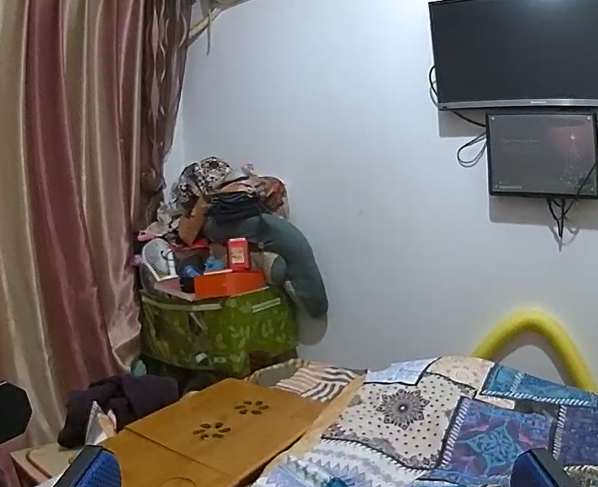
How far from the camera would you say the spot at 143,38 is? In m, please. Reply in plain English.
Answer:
Roughly 2.10m.
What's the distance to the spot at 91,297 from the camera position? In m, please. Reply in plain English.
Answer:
Close to 1.71m.
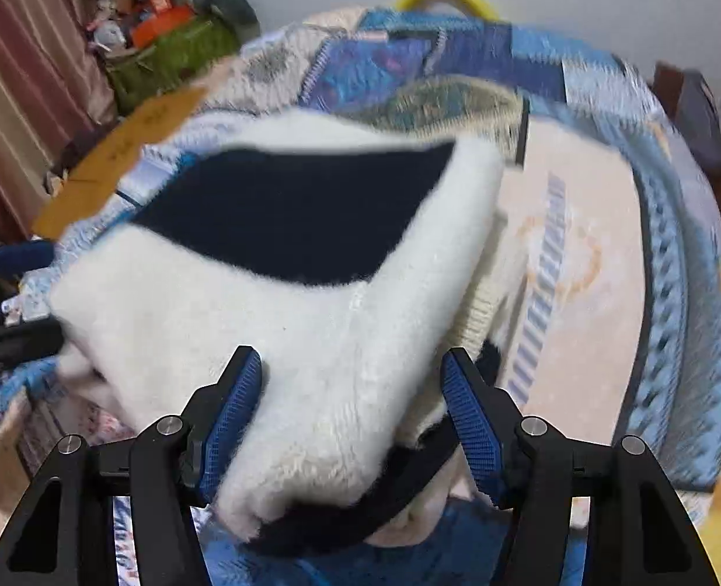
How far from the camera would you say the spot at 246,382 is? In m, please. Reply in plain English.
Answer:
Roughly 0.10m.
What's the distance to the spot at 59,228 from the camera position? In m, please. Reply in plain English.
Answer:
Close to 0.52m.
